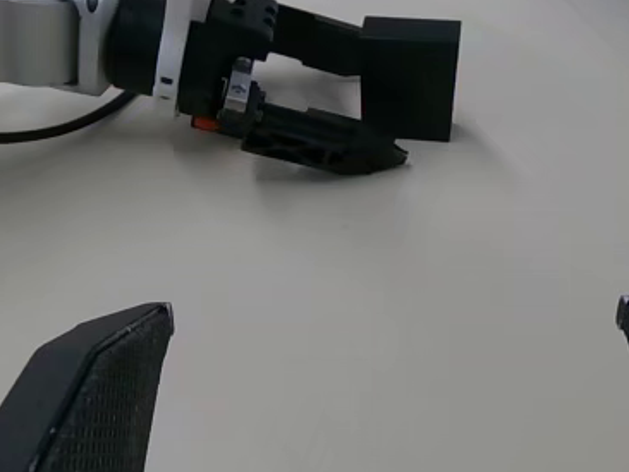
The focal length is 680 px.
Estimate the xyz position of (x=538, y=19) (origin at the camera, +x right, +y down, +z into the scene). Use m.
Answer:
(0.136, -0.131, 0.410)

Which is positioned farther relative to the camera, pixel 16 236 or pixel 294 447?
pixel 16 236

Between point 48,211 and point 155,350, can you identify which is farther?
point 48,211

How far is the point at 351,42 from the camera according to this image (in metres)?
0.350

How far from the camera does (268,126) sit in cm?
30.6

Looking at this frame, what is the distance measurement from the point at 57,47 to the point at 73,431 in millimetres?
283

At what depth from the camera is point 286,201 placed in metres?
0.299

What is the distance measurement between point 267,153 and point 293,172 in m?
0.015

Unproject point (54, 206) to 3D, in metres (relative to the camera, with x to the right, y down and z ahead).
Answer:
(-0.119, -0.013, 0.312)

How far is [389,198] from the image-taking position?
11.72 inches

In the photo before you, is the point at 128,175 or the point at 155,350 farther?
the point at 128,175

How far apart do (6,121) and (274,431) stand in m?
0.251

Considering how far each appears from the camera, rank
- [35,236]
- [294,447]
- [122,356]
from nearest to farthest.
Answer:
1. [122,356]
2. [294,447]
3. [35,236]

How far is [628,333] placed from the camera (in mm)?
101

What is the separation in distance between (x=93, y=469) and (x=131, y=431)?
0.014 metres

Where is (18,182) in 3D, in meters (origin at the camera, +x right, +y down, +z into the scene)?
(-0.141, -0.025, 0.326)

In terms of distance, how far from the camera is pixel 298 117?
30.9 centimetres

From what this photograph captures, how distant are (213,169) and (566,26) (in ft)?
0.761

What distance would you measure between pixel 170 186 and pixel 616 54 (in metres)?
0.256

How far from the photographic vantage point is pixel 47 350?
0.255 ft

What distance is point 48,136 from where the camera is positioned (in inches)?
13.73

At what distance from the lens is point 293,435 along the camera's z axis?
8.71 inches

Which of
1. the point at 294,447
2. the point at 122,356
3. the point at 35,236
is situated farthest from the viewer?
the point at 35,236
